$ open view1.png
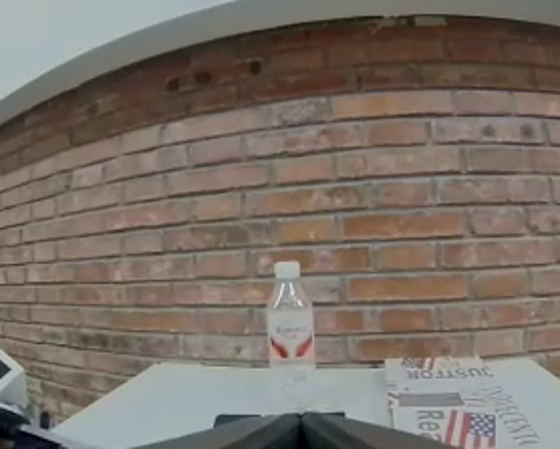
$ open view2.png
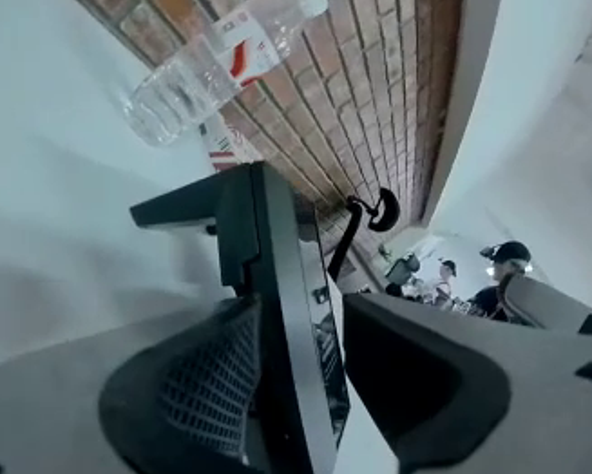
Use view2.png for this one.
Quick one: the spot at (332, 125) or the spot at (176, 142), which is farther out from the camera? spot at (332, 125)
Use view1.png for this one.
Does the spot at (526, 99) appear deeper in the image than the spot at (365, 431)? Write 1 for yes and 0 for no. 1
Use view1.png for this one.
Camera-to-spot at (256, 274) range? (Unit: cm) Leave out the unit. 59.6
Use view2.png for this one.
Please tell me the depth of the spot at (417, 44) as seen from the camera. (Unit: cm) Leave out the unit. 56.7
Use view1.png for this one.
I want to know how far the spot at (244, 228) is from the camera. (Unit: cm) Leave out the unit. 60.7
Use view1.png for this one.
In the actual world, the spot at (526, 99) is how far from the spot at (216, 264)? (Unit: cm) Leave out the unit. 71.9
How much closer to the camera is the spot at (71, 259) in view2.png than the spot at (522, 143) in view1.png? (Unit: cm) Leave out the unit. 36.9
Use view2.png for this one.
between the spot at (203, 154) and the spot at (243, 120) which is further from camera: spot at (243, 120)
